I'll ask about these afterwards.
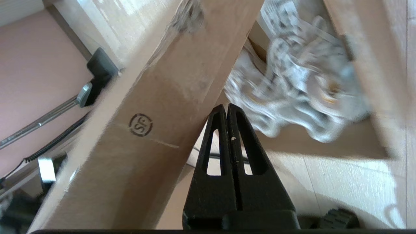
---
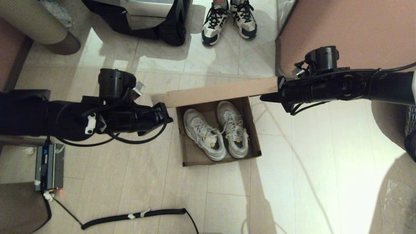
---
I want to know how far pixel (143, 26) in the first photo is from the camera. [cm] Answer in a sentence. The depth of pixel (143, 26) in the first photo is 66 cm.
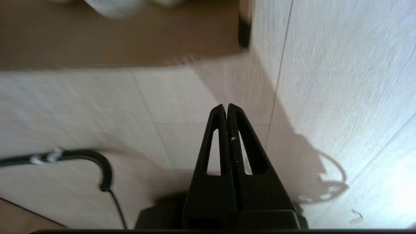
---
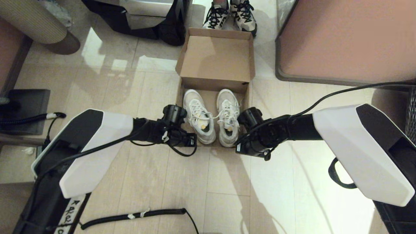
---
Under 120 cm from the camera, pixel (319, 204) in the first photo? Yes
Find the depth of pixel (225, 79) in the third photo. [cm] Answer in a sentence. From where the picture was taken, pixel (225, 79) in the third photo is about 28 cm away.
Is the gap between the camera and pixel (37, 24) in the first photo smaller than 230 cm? Yes
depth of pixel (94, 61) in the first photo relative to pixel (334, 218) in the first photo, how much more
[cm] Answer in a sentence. Pixel (94, 61) in the first photo is farther from the camera than pixel (334, 218) in the first photo by 64 cm.
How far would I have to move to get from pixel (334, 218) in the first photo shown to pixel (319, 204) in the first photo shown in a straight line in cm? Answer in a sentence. The direct distance between pixel (334, 218) in the first photo shown and pixel (319, 204) in the first photo shown works out to 8 cm.
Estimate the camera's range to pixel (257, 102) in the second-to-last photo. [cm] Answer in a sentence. Relative to the camera, pixel (257, 102) in the second-to-last photo sits at a depth of 31 cm.
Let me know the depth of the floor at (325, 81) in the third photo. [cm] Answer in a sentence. The floor at (325, 81) in the third photo has a depth from the camera of 27 cm.
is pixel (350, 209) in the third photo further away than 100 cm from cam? No
